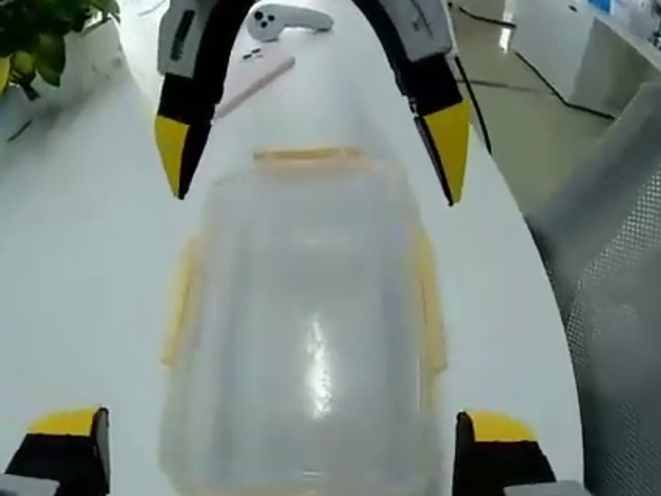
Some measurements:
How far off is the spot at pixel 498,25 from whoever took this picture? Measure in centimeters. Around 266.0 centimeters.
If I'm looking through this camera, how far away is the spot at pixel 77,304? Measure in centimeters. The spot at pixel 77,304 sits about 20.9 centimeters away.
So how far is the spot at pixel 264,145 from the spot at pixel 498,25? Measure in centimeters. About 386.4 centimeters apart.
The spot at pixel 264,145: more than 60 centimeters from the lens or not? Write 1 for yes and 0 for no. 0
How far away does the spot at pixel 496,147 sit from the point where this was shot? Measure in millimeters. Looks like 1552 millimeters.
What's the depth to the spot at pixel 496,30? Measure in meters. Estimated at 2.558 meters.
